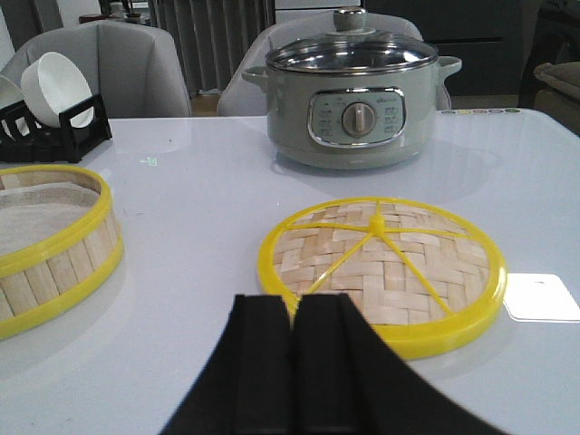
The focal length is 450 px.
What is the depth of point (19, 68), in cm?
99.9
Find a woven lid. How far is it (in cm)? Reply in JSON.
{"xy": [420, 271], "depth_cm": 36.1}
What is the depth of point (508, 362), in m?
0.317
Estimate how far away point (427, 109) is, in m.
0.586
